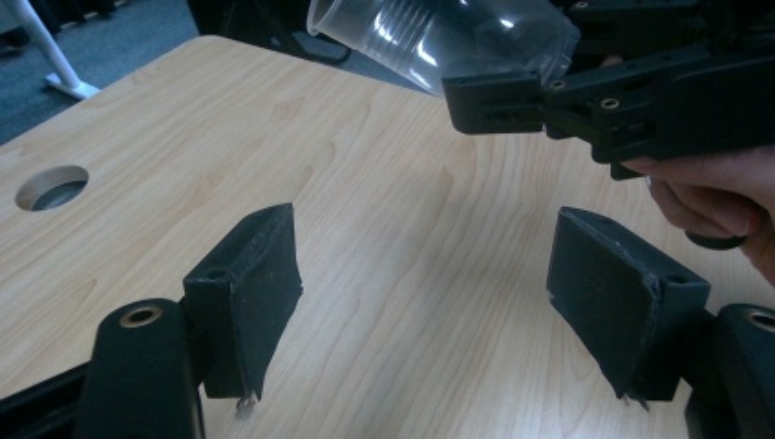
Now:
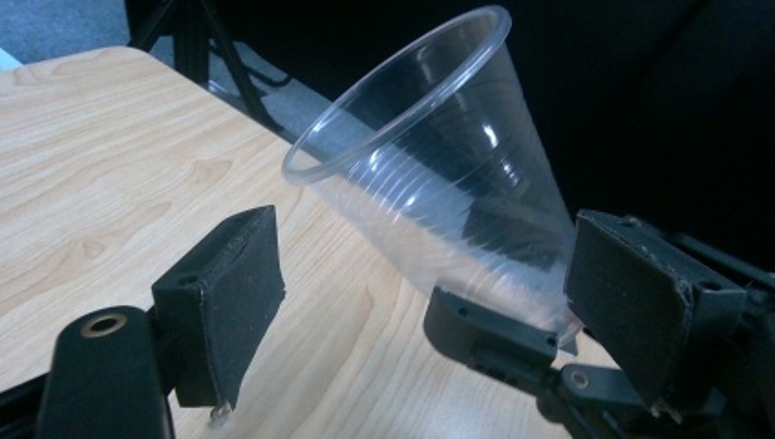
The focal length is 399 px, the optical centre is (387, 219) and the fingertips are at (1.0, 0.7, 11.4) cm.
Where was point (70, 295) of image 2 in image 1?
[206, 213]
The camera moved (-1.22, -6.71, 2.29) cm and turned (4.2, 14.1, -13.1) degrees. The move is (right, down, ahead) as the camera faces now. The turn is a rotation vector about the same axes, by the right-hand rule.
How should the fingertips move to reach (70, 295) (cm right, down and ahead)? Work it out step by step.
Same point in image 1: (206, 213)
Lens distortion: small
Corrected for the turn = (206, 213) rotated by (-4.2, -14.1, 13.1) degrees = (75, 184)
Shift in y = 184 − 295 = -111 px
Pixels from centre = 184 − 219 = -35 px
Depth = (focal length × move down − pixels from centre × move ahead) / shift = (399 × (-6.71) − (-35) × 2.29) / (-111) = (-2677.29 − (-80.15)) / (-111) = -2597.14 / (-111) = 23.4 cm
Right of the camera ≈ -18.9 cm
Down from the camera ≈ 4.5 cm
From the fingertips = (right, down, depth) − fingertips = (-18.9, 4.5, 23.4) − (1.0, 0.7, 11.4) = (-19.9, 3.8, 12.0) cm
Between the fingers? no
